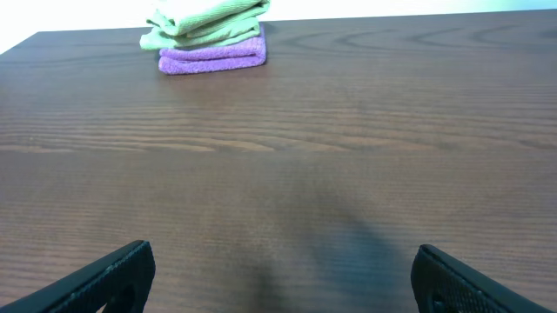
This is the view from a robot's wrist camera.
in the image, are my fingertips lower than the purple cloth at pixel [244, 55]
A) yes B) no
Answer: A) yes
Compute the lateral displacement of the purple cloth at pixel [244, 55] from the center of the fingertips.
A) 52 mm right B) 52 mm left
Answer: B) 52 mm left
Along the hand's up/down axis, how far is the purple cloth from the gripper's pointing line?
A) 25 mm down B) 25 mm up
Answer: B) 25 mm up
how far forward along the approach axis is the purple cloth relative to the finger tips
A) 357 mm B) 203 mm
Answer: A) 357 mm
